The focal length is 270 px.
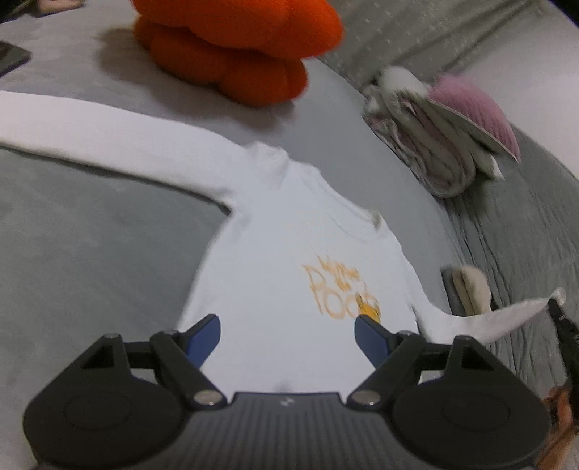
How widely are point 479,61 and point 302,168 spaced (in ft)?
8.03

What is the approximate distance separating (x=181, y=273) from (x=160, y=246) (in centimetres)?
2.6

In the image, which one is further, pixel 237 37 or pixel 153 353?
pixel 237 37

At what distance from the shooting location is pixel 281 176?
32.3cm

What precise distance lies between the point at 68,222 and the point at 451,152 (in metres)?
1.06

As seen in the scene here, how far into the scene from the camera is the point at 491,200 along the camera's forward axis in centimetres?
81.3

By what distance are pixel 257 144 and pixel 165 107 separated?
0.12 m

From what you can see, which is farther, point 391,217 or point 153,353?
point 391,217

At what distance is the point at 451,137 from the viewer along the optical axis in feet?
2.49

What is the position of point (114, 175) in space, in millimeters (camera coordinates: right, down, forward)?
(-145, -65, 189)

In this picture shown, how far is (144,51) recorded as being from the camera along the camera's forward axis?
0.29 metres

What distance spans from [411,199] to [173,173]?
2.101ft

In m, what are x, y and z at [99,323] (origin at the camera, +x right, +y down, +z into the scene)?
(-0.117, 0.044, 0.137)

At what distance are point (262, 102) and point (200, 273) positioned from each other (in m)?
0.31

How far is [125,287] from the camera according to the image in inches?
6.29

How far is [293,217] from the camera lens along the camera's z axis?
0.993ft

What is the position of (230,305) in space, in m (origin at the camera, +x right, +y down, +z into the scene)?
(-0.042, 0.040, 0.203)

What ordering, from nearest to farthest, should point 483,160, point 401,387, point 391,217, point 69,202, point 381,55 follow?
1. point 401,387
2. point 69,202
3. point 391,217
4. point 483,160
5. point 381,55

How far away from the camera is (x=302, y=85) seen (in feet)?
1.40

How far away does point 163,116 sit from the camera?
0.26 m

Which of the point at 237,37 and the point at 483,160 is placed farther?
the point at 483,160

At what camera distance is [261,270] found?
23.9cm

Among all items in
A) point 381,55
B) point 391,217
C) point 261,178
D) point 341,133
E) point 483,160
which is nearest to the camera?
point 261,178
